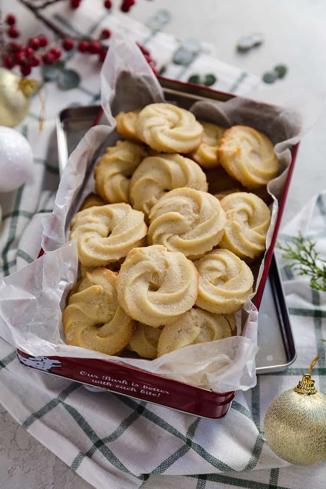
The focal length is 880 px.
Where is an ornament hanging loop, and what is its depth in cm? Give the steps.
Position in the image: (307, 381)
Edges: (303, 394), (317, 355)
Apparent size = sqrt((317 - 303)^2 + (394 - 355)^2) = 41 px
True size ≈ 2.8 cm
Depth = focal length * true size / apparent size = 880 * 2.8 / 41 = 60.1 cm
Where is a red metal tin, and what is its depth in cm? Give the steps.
Position in the image: (142, 378)
Edges: (133, 395), (233, 97)
Apparent size = sqrt((233 - 133)^2 + (395 - 97)^2) = 314 px
True size ≈ 20.5 cm
Depth = focal length * true size / apparent size = 880 * 20.5 / 314 = 57.5 cm
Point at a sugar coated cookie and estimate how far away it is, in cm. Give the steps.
Position in the image: (97, 315)
Edges: (89, 272), (104, 353)
Apparent size = sqrt((104 - 89)^2 + (353 - 272)^2) = 82 px
True size ≈ 5.4 cm
Depth = focal length * true size / apparent size = 880 * 5.4 / 82 = 58.0 cm
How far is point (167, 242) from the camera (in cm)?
59.5
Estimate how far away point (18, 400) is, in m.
0.623
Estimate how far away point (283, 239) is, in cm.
71.4
